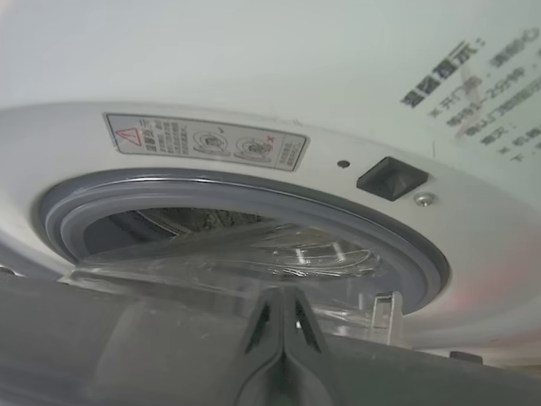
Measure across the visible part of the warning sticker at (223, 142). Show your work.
True size ≈ 7.9 cm
Edge pixels: (110, 131), (302, 151)
Size in the image = √((302 - 110)² + (151 - 131)²) = 193 px
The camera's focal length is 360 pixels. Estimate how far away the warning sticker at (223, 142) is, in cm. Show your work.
Distance = focal length · true size / size in the image = 360 · 7.9 / 193 = 14.7 cm
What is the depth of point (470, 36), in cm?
7.1
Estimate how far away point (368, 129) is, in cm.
10.1
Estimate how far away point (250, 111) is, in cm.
10.1
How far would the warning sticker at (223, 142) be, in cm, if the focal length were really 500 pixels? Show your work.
Distance = focal length · true size / size in the image = 500 · 7.9 / 193 = 20.5 cm
